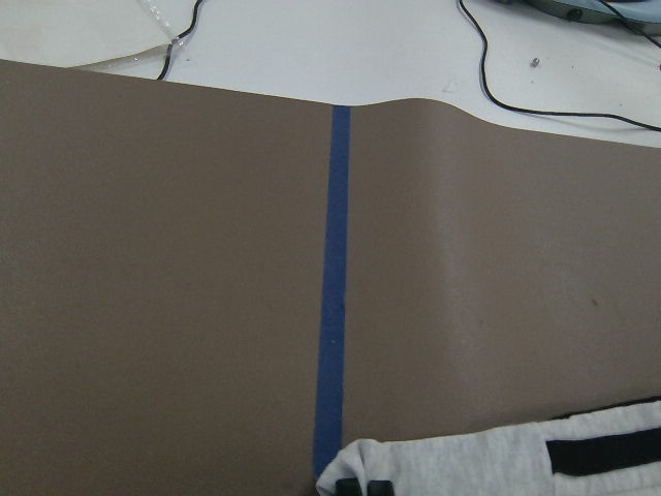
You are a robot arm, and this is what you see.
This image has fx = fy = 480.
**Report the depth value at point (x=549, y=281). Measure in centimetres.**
It's about 23 centimetres away.

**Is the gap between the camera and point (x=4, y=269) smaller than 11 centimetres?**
no

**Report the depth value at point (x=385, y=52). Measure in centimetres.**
Around 50 centimetres.

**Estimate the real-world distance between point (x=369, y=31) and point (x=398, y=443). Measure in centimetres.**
The distance is about 47 centimetres.

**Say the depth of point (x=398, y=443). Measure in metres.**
About 0.16 metres.

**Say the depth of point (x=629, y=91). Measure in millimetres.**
Estimated at 523 millimetres.

